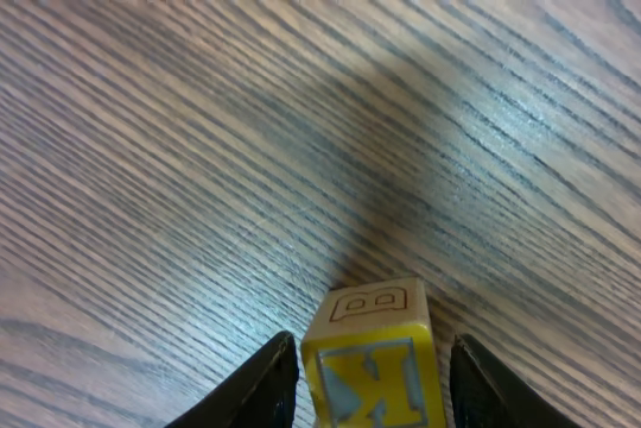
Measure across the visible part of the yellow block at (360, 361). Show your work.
Real size ≈ 2.9 cm
Edge pixels: (304, 369), (435, 351)
Size in pixels = sqrt((435 - 304)^2 + (369 - 351)^2) = 132 px
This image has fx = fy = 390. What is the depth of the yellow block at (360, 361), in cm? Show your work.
Distance = focal length * real size / size in pixels = 390 * 2.9 / 132 = 8.6 cm
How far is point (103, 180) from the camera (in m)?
0.115
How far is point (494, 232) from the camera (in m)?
0.109
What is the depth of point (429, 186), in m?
0.108
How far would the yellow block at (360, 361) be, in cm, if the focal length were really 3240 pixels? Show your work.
Distance = focal length * real size / size in pixels = 3240 * 2.9 / 132 = 71.2 cm
